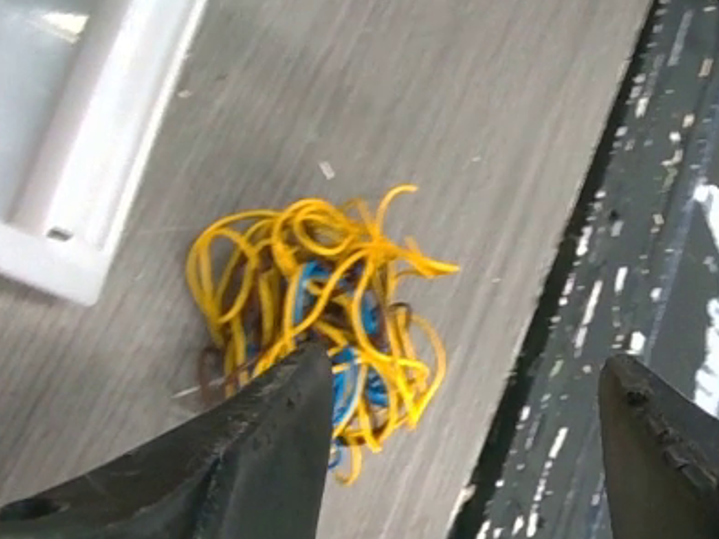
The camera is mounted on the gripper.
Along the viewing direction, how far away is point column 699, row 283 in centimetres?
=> 40.3 centimetres
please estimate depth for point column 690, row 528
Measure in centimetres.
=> 7.6 centimetres
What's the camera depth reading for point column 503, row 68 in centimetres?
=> 34.9 centimetres
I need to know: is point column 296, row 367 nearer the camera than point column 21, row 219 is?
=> yep
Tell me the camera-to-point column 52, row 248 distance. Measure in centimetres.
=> 20.8 centimetres
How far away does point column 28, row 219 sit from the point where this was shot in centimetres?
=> 22.2 centimetres
